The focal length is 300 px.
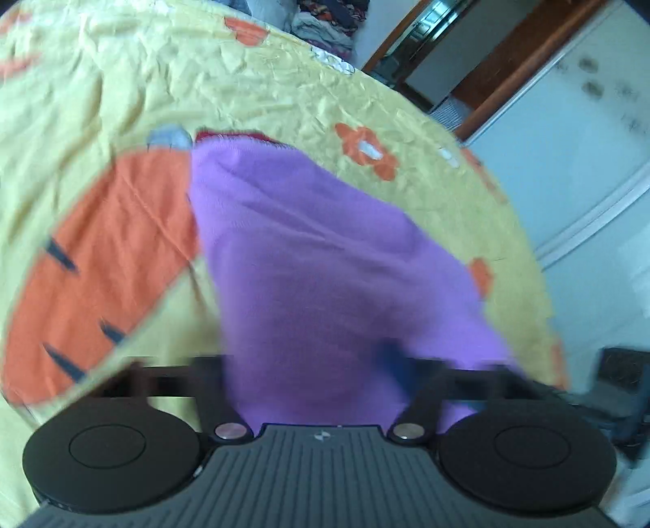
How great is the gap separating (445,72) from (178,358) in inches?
153.56

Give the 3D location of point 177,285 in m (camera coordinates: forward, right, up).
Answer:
(0.150, -0.077, -0.007)

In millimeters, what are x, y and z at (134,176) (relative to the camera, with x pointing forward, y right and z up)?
(163, -122, 63)

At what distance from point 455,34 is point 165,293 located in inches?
156.44

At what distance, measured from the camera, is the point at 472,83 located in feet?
6.363

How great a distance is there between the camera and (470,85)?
1951 mm

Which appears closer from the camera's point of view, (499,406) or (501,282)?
(499,406)

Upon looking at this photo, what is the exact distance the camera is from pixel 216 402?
0.230ft

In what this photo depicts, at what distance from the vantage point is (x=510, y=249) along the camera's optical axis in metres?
0.452

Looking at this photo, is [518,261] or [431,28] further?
[431,28]

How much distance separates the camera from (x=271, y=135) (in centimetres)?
26.0

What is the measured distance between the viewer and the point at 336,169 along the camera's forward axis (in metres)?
0.283

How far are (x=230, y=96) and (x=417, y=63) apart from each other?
3897mm

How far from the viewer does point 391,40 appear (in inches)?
69.33

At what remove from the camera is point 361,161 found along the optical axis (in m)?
0.319

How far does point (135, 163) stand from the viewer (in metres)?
0.168

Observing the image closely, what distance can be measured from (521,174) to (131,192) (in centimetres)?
124.7

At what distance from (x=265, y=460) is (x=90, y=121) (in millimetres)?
249

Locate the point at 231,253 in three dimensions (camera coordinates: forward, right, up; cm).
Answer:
(13.0, -3.9, 0.9)

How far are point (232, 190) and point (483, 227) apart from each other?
40.2 cm

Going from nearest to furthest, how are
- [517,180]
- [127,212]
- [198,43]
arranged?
[127,212]
[198,43]
[517,180]

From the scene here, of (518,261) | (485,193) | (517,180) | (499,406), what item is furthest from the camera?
(517,180)

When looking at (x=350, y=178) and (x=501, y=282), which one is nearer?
(x=350, y=178)
